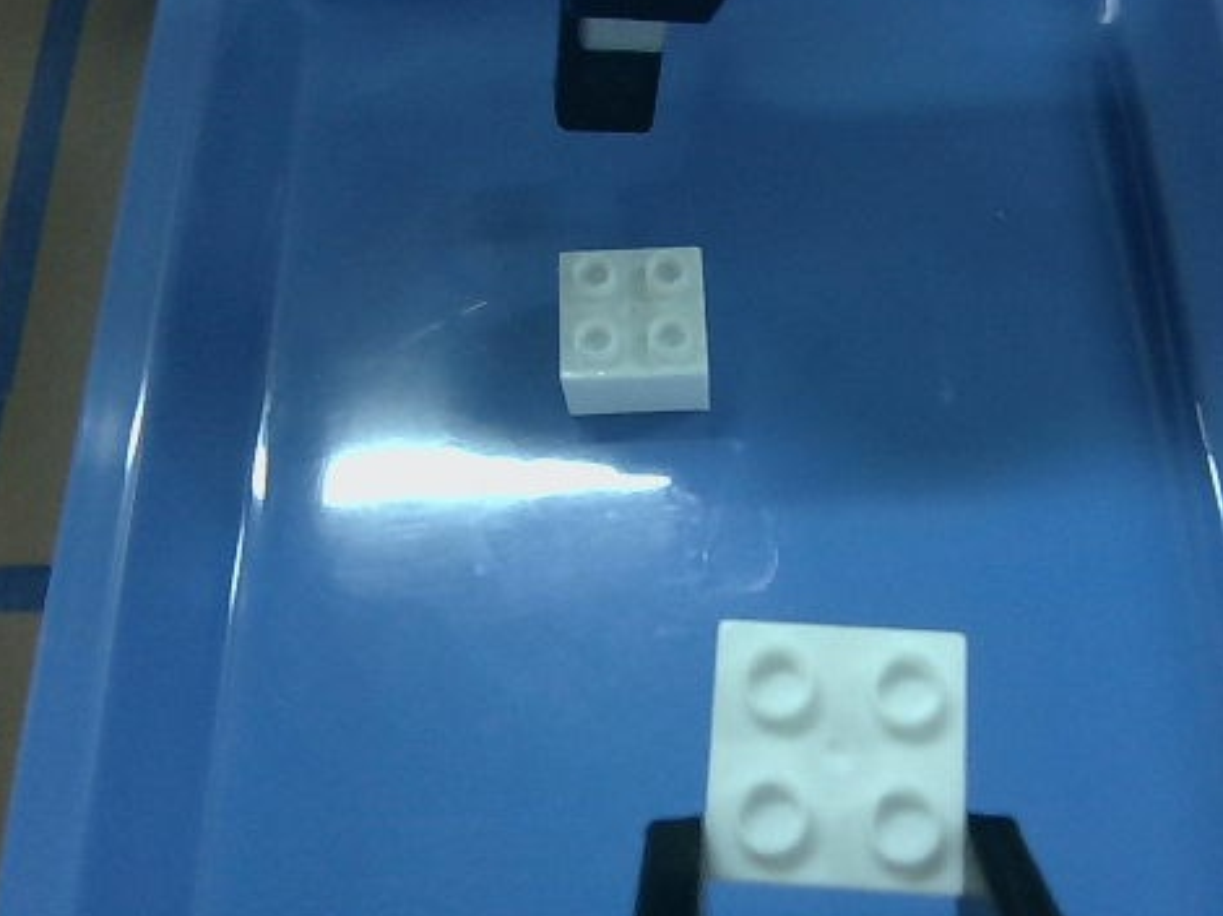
Would the resting block @ (636, 329) go between two walls 2 cm apart? (Y/N)
N
Which object lies further away from the lens, the resting block @ (636, 329) or the held block @ (841, 755)?
the resting block
